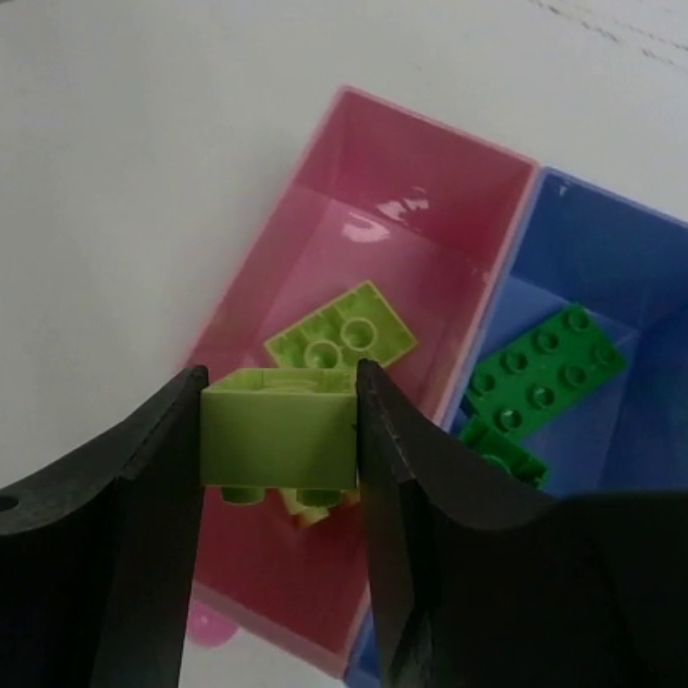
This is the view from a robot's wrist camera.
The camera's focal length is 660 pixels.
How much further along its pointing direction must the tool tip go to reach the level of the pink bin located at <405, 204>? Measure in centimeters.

12.1 cm

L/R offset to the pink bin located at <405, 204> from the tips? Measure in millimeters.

Right by 47 mm

